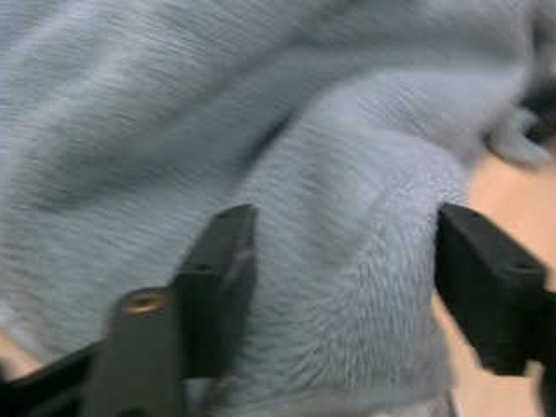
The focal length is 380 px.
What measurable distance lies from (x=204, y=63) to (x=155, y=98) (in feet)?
0.078

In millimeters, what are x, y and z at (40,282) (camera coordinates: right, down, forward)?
(-70, 22, 117)

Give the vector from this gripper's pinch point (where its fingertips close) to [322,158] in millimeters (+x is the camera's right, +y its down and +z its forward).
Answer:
(-5, -23, 3)

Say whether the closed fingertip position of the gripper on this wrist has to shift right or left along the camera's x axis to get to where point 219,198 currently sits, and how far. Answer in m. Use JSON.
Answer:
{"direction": "left", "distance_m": 0.044}

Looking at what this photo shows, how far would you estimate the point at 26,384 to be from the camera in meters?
0.066

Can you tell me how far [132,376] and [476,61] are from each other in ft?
0.625

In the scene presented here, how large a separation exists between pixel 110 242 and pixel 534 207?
216mm

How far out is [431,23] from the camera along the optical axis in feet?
0.546

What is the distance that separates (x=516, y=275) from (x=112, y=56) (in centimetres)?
15.1

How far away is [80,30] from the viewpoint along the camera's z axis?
0.537 ft

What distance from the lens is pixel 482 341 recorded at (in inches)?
2.96

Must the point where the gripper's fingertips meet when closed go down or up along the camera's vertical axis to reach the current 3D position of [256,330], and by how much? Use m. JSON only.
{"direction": "down", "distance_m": 0.022}

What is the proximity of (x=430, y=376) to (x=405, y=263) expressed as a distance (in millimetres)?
26

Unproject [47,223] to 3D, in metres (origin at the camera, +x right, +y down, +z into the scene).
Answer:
(-0.079, 0.005, 0.136)

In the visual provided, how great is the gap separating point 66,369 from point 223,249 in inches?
1.35

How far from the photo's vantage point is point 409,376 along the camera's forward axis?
81 mm

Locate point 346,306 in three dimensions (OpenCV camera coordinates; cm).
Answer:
(1.5, 2.2, 8.3)

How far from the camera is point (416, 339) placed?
8.1 cm

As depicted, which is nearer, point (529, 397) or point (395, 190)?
point (395, 190)

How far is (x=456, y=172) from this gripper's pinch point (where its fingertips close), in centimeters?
4.1

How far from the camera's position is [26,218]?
0.134 meters

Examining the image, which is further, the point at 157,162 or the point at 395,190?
the point at 157,162

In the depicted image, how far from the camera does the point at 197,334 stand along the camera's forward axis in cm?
7.6

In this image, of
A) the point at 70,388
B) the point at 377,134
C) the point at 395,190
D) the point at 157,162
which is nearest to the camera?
the point at 70,388

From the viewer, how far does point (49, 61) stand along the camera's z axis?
0.172 m

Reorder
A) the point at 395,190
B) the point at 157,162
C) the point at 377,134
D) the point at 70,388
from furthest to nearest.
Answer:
1. the point at 157,162
2. the point at 377,134
3. the point at 395,190
4. the point at 70,388
